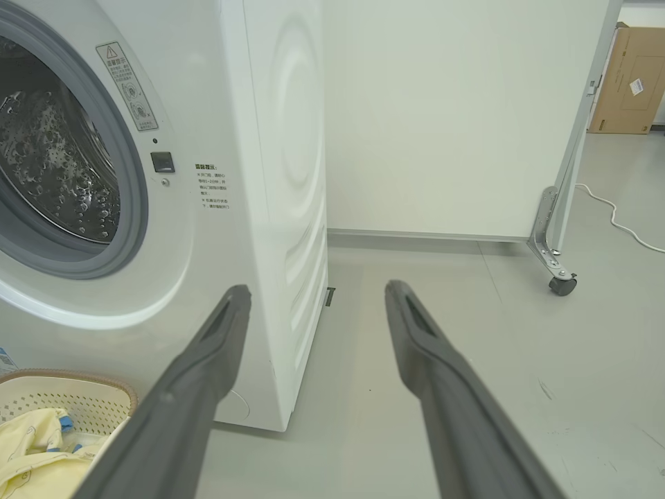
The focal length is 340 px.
What's the depth of the spot at (144,34) in this frame? No need to be exact. Write numbers in words. Two hundred seventy-five millimetres
Estimate the camera's range to the spot at (175,441). No need to be exact. Write numbers in words. Sixty-four millimetres
Please tell me the depth of the spot at (138,364) as seen from the camera. No need to be exact. Write numbers in words. Five hundred fifteen millimetres
depth of the spot at (193,137)
No need to be exact. Write numbers in words. Three hundred thirteen millimetres
In three-dimensional space, how far apart are the spot at (138,364) and the spot at (193,137)? No need to be exact. Write numbers in words. Three hundred eighty-three millimetres
Which one's nearer, the spot at (44,260) or the spot at (350,423)? The spot at (44,260)
Give me the direct distance from the spot at (350,423) to the spot at (175,441). No need to be exact. Write numbers in words. Six hundred two millimetres
Measure the spot at (44,260) to the spot at (144,34), straight line. No need to be exact. Write numbers in words. Three hundred sixty-one millimetres
